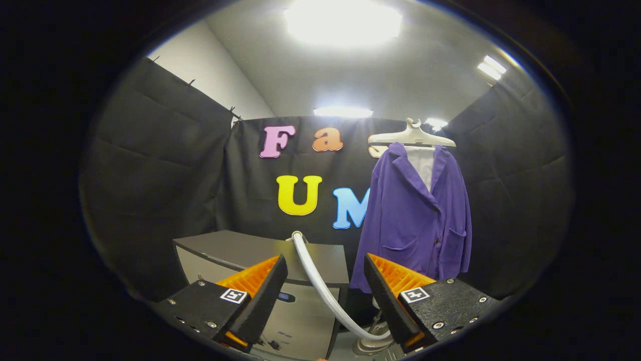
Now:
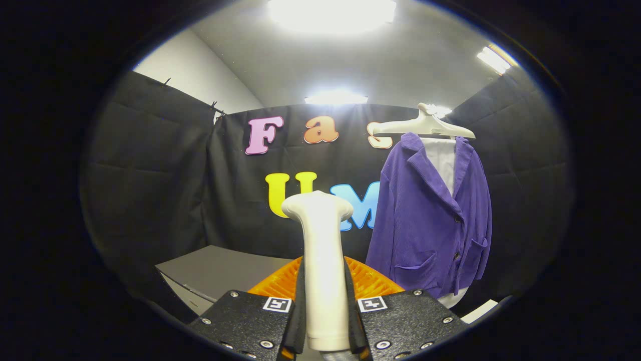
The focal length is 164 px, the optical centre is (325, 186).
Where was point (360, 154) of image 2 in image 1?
[361, 162]
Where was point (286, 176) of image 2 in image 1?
[295, 178]
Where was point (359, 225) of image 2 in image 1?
[357, 224]
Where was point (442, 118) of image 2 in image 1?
[438, 131]
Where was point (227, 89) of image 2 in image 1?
[245, 98]
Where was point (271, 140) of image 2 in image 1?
[284, 146]
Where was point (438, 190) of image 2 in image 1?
[416, 185]
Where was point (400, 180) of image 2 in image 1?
[387, 177]
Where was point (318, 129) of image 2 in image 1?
[325, 139]
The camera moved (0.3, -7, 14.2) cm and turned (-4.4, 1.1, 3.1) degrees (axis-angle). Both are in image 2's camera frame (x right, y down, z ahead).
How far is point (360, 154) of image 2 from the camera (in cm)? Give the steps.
Match in image 1: (361, 162)
Lens distortion: too large to triangulate
Depth by eye: about 105.2 cm
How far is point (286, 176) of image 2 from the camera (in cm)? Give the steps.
Match in image 1: (295, 178)
Lens distortion: small
With the camera's turn undone = (295, 178) rotated by (4.4, -1.1, -3.1) degrees = (291, 167)
Parallax in y = 167 - 176 = -9 px, too small to triangulate
Depth by eye: about 104.6 cm
